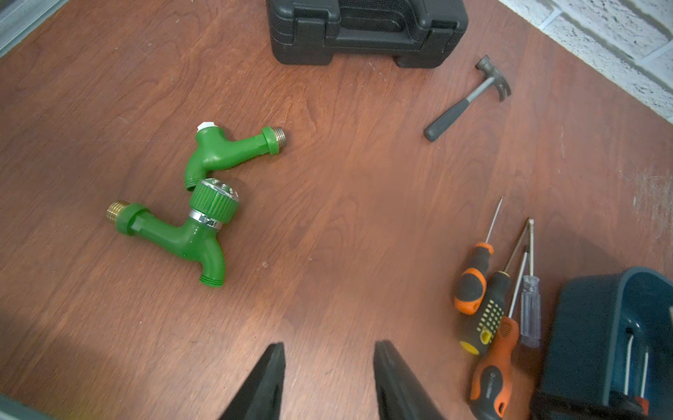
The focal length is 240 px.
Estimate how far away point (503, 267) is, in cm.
29.6
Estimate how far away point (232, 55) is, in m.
0.277
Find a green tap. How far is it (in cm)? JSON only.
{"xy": [218, 153], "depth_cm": 22.9}
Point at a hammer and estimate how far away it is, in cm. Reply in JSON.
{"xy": [442, 123], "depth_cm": 30.9}
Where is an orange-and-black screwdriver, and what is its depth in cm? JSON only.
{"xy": [470, 289], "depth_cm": 25.4}
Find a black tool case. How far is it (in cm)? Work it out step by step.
Pixel: (414, 31)
Edges: (270, 33), (463, 33)
Span in the image = 463 - 270 = 193 px
Real span: about 22.8 cm
Distance = focal length * real span / span in the image = 240 * 22.8 / 193 = 28.4 cm
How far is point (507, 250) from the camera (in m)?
0.303
